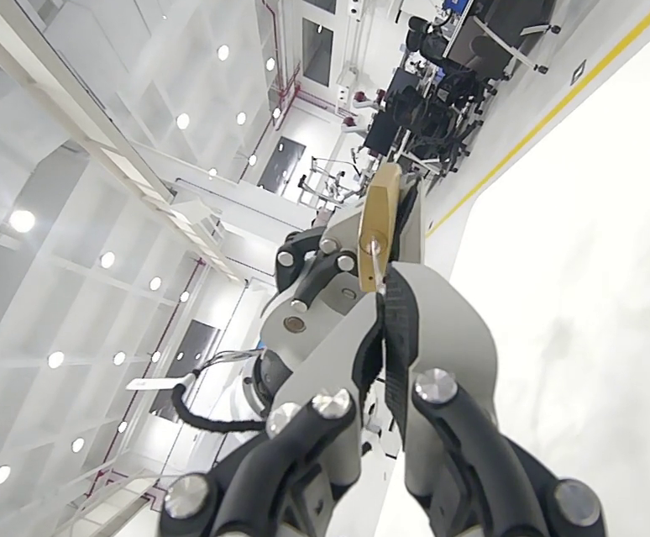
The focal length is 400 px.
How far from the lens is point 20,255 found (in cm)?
374.3

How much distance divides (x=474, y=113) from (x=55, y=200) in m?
4.304

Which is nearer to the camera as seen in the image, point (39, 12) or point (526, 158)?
point (526, 158)

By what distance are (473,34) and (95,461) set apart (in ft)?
22.594

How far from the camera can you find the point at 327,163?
20.746 feet

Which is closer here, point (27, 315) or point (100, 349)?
point (27, 315)

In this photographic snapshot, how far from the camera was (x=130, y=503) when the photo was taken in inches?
218.31

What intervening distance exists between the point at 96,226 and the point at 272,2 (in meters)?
3.985

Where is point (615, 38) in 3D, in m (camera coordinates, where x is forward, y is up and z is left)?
(1.877, 1.158, -1.447)

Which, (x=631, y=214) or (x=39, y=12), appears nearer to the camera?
(x=631, y=214)

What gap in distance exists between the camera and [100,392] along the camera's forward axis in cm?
557.8

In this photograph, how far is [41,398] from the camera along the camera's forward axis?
454.6cm

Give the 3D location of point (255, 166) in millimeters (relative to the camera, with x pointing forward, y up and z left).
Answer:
(6367, 1573, 1006)

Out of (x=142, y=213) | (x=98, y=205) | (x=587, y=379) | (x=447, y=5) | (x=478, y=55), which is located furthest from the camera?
(x=142, y=213)

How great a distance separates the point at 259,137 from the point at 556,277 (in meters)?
6.569

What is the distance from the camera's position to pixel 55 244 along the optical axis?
4.102 metres

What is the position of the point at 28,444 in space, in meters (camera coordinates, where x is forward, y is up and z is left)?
(4.502, -1.938, 3.283)

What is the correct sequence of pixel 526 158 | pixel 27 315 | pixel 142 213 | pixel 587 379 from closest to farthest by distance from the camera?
pixel 587 379 < pixel 526 158 < pixel 27 315 < pixel 142 213

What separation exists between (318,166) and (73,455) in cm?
527.2

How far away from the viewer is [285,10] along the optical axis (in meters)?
6.071

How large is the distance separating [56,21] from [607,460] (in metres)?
4.150

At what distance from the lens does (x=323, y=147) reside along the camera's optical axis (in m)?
6.457

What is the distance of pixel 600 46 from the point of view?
6.622ft
